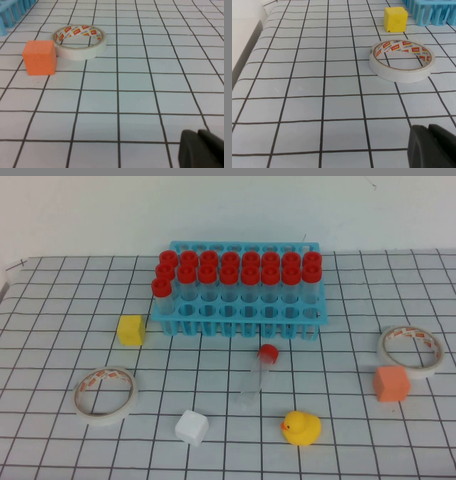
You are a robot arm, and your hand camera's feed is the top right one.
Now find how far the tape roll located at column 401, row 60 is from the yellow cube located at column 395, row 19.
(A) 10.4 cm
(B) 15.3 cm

A

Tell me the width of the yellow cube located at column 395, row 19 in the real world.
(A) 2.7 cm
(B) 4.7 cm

B

